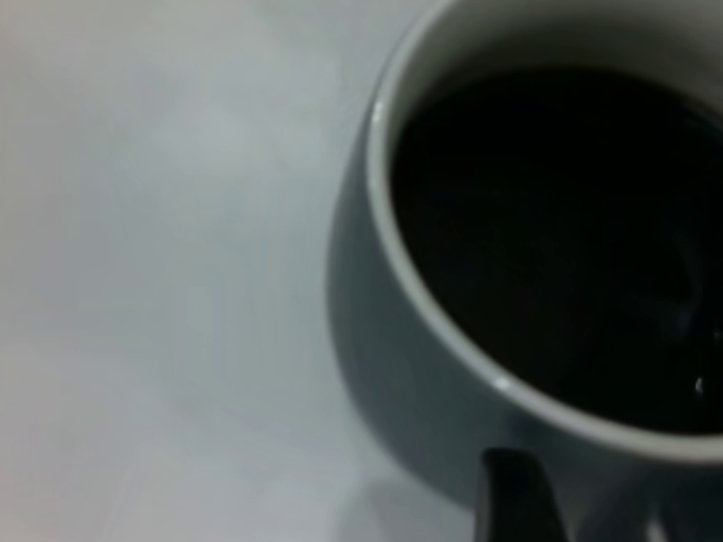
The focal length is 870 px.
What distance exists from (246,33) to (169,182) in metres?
0.05

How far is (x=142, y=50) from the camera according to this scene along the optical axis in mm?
234

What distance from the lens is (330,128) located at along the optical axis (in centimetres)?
22.9

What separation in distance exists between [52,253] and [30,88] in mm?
48

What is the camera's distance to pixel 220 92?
231mm

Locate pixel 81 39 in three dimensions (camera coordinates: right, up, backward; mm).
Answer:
(-76, 63, -234)

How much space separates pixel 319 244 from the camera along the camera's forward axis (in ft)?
0.71

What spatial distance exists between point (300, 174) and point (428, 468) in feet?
0.26

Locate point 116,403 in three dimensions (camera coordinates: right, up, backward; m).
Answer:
(-0.056, -0.031, -0.200)

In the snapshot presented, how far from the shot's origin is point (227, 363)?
0.20 m

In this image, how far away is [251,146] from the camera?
8.90 inches

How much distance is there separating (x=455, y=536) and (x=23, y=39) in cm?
16.9

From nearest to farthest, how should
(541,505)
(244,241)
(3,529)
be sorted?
1. (541,505)
2. (3,529)
3. (244,241)

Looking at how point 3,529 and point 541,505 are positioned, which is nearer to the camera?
point 541,505

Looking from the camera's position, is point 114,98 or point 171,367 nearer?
point 171,367

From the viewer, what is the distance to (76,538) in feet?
0.62

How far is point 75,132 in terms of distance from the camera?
0.23 metres
